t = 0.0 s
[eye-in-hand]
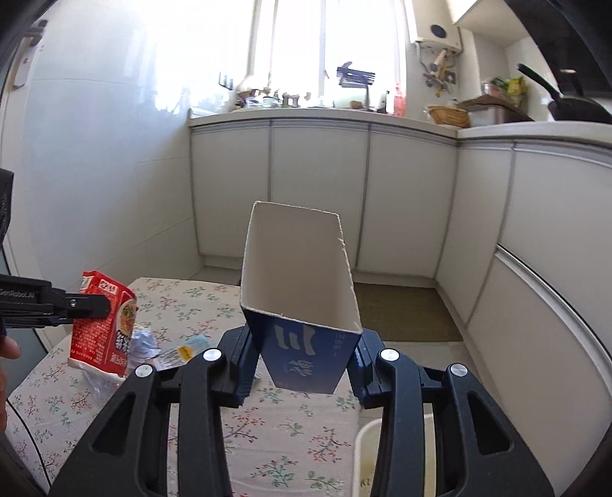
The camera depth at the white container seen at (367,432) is 23.9 centimeters.
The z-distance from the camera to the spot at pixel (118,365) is 13.7 centimeters.
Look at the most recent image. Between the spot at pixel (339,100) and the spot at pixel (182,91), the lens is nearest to the spot at pixel (182,91).
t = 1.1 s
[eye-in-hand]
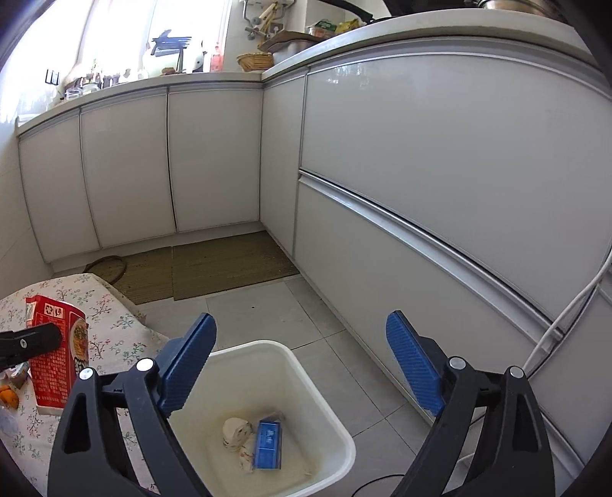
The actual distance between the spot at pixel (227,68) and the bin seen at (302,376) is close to 157.5 centimeters.
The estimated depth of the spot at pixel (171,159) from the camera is 78.3 centimeters.
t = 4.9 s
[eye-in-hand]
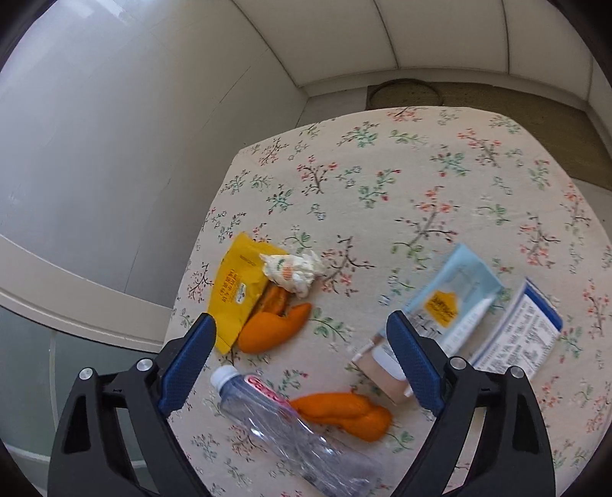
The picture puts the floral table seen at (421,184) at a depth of 19.9 centimeters.
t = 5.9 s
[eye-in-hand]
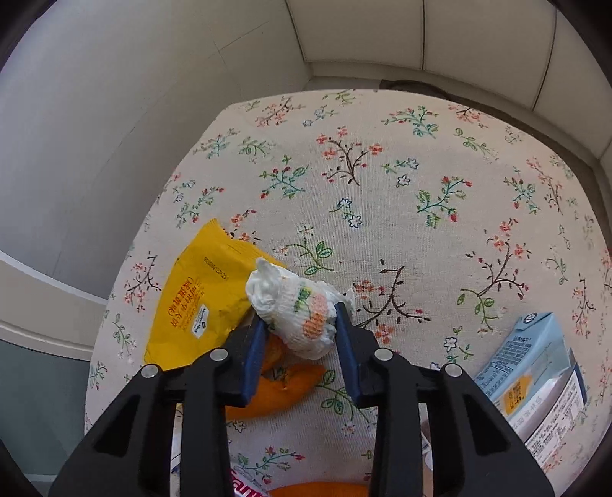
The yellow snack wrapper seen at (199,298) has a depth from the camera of 14.4 centimeters.
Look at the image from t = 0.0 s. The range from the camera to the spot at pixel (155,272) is 82.0 centimeters.
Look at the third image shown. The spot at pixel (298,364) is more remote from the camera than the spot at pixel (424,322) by 5.7 centimeters.
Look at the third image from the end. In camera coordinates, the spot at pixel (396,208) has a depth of 37.6 centimeters.
